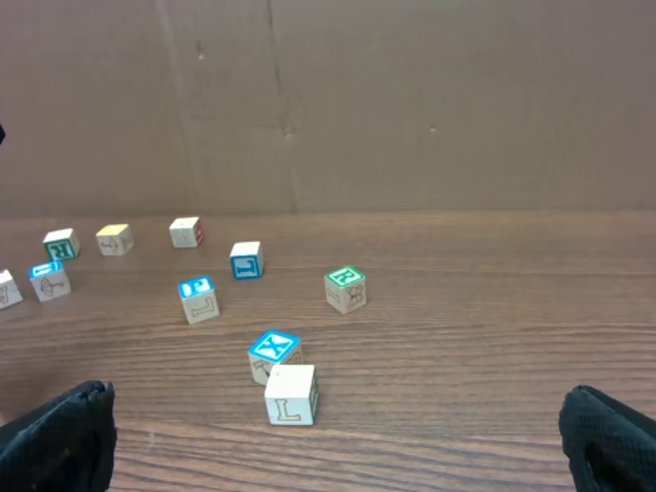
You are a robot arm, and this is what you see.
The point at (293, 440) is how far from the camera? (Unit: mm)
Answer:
Roughly 298mm.
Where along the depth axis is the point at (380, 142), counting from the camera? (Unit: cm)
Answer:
Roughly 58.1cm.
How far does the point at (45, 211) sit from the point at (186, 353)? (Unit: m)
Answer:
Roughly 0.499m.
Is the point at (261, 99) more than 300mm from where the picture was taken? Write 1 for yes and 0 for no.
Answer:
1
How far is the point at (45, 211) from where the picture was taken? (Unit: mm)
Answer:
Roughly 733mm.
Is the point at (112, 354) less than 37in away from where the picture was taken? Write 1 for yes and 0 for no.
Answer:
1
